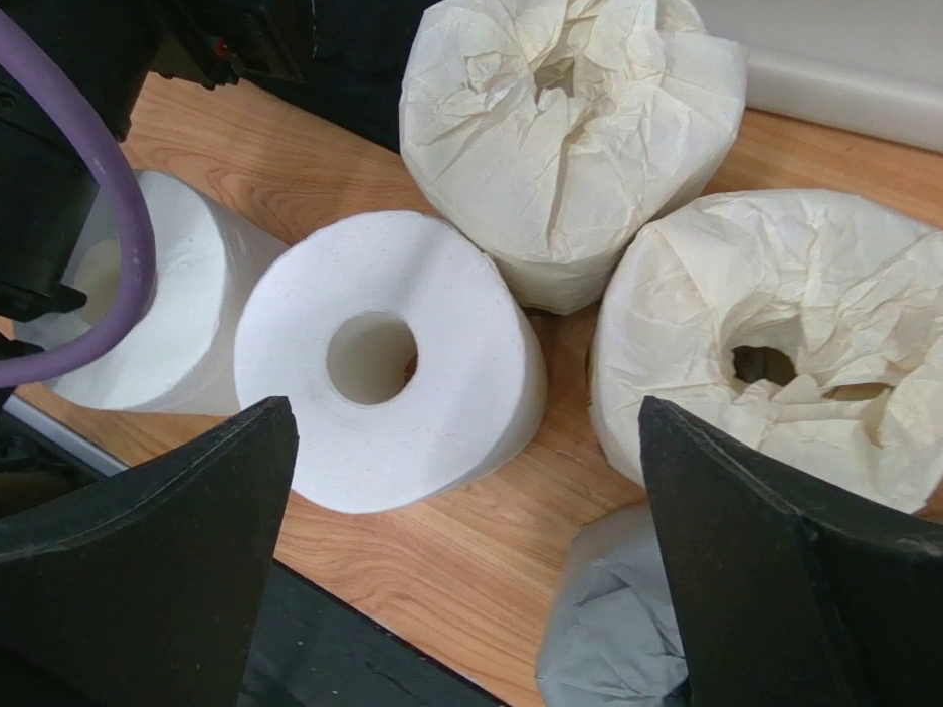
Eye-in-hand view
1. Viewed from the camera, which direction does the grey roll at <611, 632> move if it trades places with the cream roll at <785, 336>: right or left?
Right
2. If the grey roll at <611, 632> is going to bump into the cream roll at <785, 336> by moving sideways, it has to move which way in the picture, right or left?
Right
